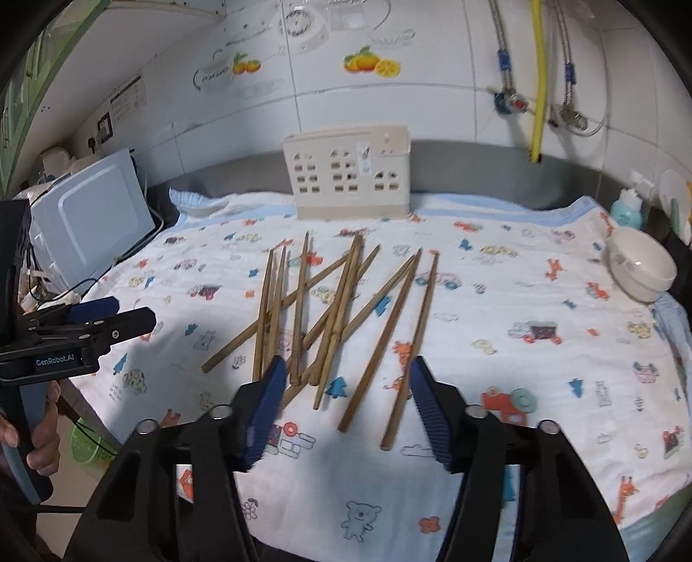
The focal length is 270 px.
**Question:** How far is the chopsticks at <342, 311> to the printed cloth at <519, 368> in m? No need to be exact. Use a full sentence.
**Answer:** The distance of the chopsticks at <342, 311> from the printed cloth at <519, 368> is about 0.17 m.

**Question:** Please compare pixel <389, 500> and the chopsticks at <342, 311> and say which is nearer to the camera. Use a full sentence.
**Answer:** From the camera's viewpoint, the closer of pixel <389, 500> and the chopsticks at <342, 311> is pixel <389, 500>.

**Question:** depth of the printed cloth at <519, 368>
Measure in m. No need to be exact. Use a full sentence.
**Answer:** The estimated depth of the printed cloth at <519, 368> from the camera is 0.18 m.

